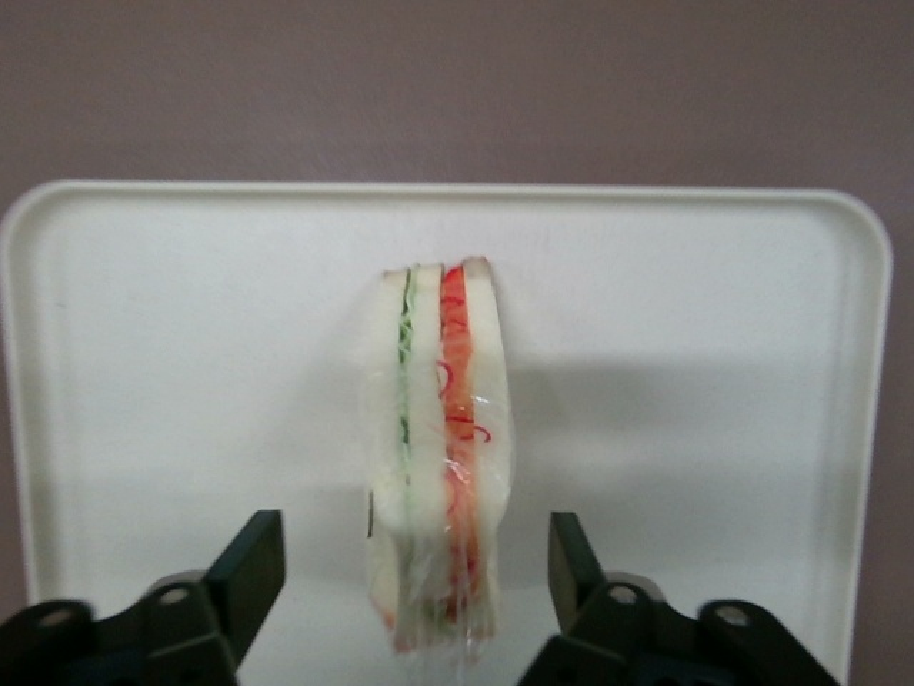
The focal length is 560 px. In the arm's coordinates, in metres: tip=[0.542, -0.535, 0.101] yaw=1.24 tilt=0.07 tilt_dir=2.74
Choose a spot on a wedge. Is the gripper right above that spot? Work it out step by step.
Wedge: pixel (436, 430)
Spot straight below the gripper: (423, 500)
Error right in the image ≈ 0.005 m
Error up in the image ≈ 0.021 m
Image right, in the arm's axes = (cos(yaw), sin(yaw)) = (cos(1.24), sin(1.24)) = (0.325, 0.946)
Image up, in the arm's axes = (-sin(yaw), cos(yaw)) = (-0.946, 0.325)
Move = error right × image right + error up × image up = 0.005 × (0.325, 0.946) + 0.021 × (-0.946, 0.325) = (-0.018, 0.012) m
Target = tip + move = (0.542, -0.535) + (-0.018, 0.012) = (0.524, -0.523) m
Distance to move = √((-0.018)² + 0.012²) = 0.022 m
Lined up (within 0.02 m)? 0.022 ≥ 0.02, so no
